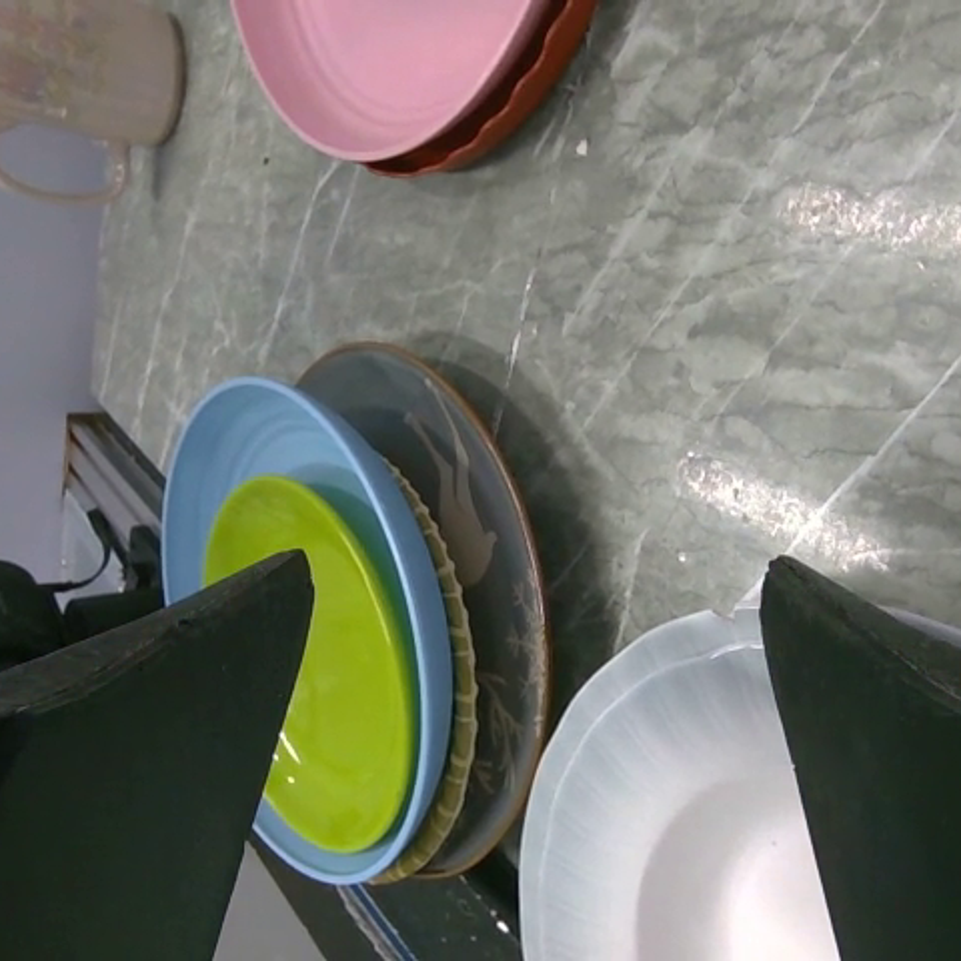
Input: The gold-patterned brown plate near [375, 385], left of the hand or right of it?
Output: Left
Input: The pink plate near [367, 79], left of the hand or right of it?
Output: Left
Input: If we only count the gripper's forward direction, how far is the gold-patterned brown plate near [375, 385] from the fingertips? No need to be exact.
Output: Approx. 151 millimetres
Input: With 190 millimetres more along my pointing direction, would I still be short of the pink plate near [367, 79]?
Output: Yes
